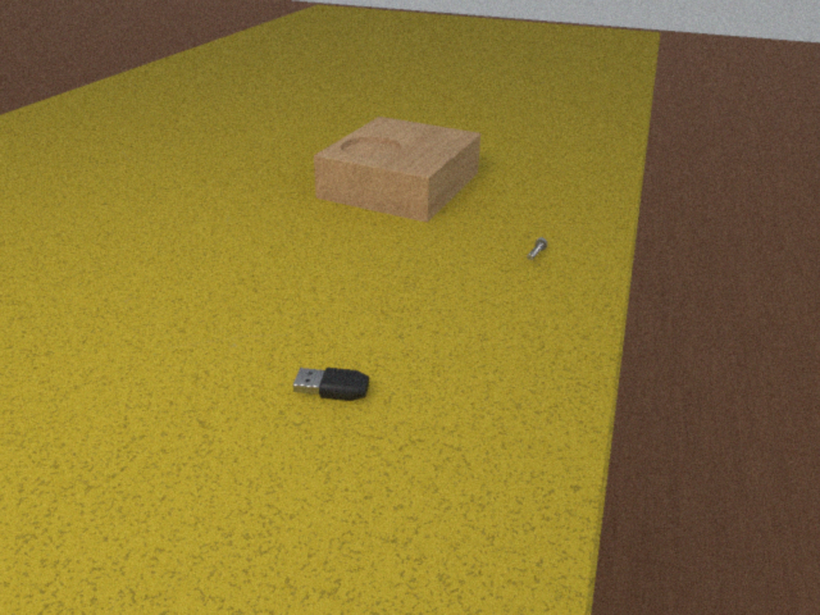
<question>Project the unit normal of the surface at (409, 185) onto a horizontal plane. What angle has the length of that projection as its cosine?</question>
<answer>0°.</answer>
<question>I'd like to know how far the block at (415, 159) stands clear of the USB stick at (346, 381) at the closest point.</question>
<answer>17 cm.</answer>
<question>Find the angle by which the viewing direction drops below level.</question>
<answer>33°.</answer>
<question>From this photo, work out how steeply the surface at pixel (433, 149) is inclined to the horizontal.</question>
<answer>0°.</answer>
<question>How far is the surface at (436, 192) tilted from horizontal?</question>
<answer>90°.</answer>
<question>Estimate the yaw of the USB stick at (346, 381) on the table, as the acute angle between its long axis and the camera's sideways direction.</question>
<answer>7°.</answer>
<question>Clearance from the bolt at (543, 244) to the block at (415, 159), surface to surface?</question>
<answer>7 cm.</answer>
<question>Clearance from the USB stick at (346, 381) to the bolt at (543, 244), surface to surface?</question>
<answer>15 cm.</answer>
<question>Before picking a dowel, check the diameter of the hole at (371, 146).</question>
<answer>4 cm.</answer>
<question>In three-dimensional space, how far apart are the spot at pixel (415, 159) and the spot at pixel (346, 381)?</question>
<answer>21 cm.</answer>
